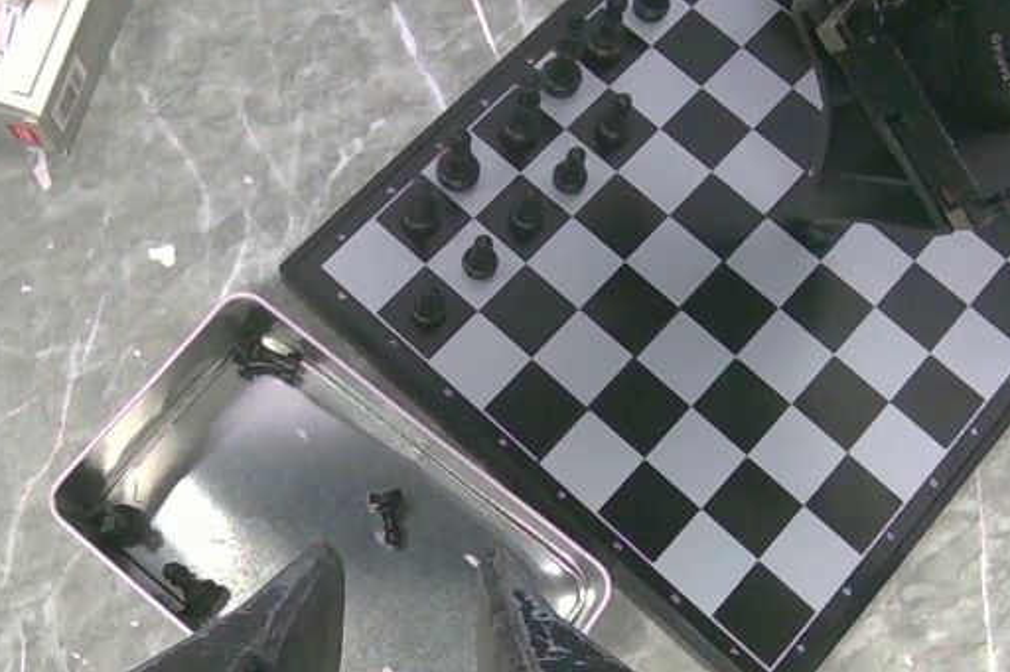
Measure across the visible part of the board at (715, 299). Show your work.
True size ≈ 28.1 cm
Endpoints: (464, 99), (954, 490)
Size in the image = √((954 − 464)² + (490 − 99)²) = 627 px
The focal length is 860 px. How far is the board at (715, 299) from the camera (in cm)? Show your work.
Depth = focal length × true size ÷ size in the image = 860 × 28.1 ÷ 627 = 38.5 cm
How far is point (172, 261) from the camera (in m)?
0.392
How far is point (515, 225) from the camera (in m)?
0.382
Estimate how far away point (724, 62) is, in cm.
40.7
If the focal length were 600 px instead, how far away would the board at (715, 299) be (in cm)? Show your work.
Depth = focal length × true size ÷ size in the image = 600 × 28.1 ÷ 627 = 26.9 cm
